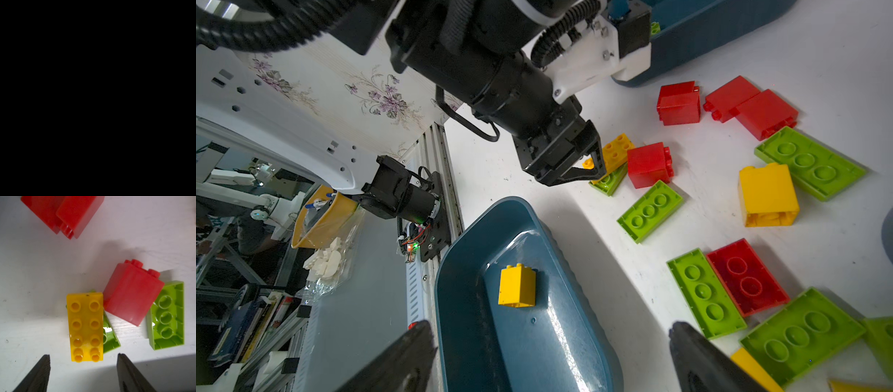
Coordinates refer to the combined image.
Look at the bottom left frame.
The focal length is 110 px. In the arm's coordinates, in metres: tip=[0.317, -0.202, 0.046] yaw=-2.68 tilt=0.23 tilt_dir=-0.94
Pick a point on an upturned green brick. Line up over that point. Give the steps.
Upturned green brick: at (111, 342)
Where the gripper would land: (84, 348)
Gap right in the image: about 0.028 m
Gap up in the image: about -0.004 m
Image right, in the arm's axes = (cos(yaw), sin(yaw)) = (cos(-2.68), sin(-2.68)) = (-0.895, -0.445)
Image up, in the arm's axes = (-sin(yaw), cos(yaw)) = (0.445, -0.895)
Move = gap right * image right + gap up * image up = 0.028 * (-0.895, -0.445) + (-0.004) * (0.445, -0.895) = (-0.027, -0.009) m
Goal = tip + move = (0.317, -0.202) + (-0.027, -0.009) = (0.290, -0.211) m
Distance to move = sqrt((-0.027)^2 + (-0.009)^2) = 0.028 m
Lined up before the move (within 0.02 m)? 0.028 >= 0.02, so no
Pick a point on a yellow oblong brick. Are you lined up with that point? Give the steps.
Yellow oblong brick: at (85, 326)
Where the gripper would land: (84, 348)
Gap right in the image: about 0.001 m
Gap up in the image: about 0.022 m
Image right, in the arm's axes = (cos(yaw), sin(yaw)) = (cos(-2.68), sin(-2.68)) = (-0.895, -0.445)
Image up, in the arm's axes = (-sin(yaw), cos(yaw)) = (0.445, -0.895)
Move = gap right * image right + gap up * image up = 0.001 * (-0.895, -0.445) + 0.022 * (0.445, -0.895) = (0.009, -0.020) m
Goal = tip + move = (0.317, -0.202) + (0.009, -0.020) = (0.326, -0.222) m
Distance to move = sqrt(0.009^2 + (-0.020)^2) = 0.022 m
Lined up (within 0.02 m)? 0.022 >= 0.02, so no
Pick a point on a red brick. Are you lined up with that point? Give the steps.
Red brick: at (132, 294)
Where the gripper would land: (84, 348)
Gap right in the image: about 0.036 m
Gap up in the image: about 0.052 m
Image right, in the arm's axes = (cos(yaw), sin(yaw)) = (cos(-2.68), sin(-2.68)) = (-0.895, -0.445)
Image up, in the arm's axes = (-sin(yaw), cos(yaw)) = (0.445, -0.895)
Move = gap right * image right + gap up * image up = 0.036 * (-0.895, -0.445) + 0.052 * (0.445, -0.895) = (-0.009, -0.063) m
Goal = tip + move = (0.317, -0.202) + (-0.009, -0.063) = (0.308, -0.265) m
Distance to move = sqrt((-0.009)^2 + (-0.063)^2) = 0.064 m
Lined up (within 0.02 m)? 0.064 >= 0.02, so no
